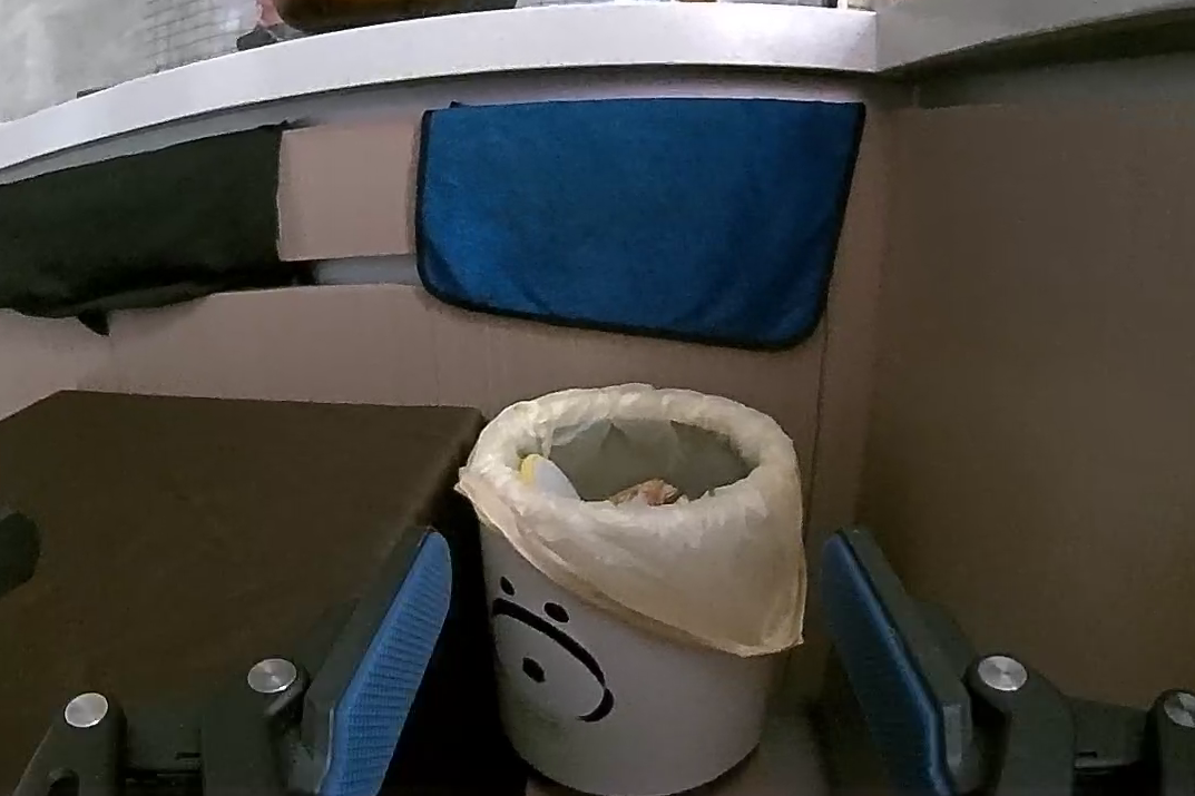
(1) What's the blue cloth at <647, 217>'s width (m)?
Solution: 0.200 m
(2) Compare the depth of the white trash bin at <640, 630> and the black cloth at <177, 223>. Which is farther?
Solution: the black cloth
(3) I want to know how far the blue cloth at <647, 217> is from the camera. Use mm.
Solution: 562 mm
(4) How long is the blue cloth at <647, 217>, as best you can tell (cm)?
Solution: 36.3 cm
